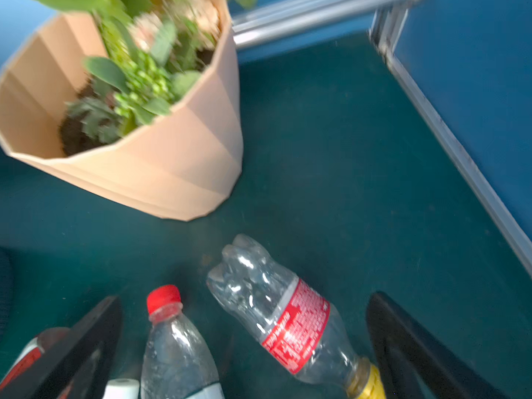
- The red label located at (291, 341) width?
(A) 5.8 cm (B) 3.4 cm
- B
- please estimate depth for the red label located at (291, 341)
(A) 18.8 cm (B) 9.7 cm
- A
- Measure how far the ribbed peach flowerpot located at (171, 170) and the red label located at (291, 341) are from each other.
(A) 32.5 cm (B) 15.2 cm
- B
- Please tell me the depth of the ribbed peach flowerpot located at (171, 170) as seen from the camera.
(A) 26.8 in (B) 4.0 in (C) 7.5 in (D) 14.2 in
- C
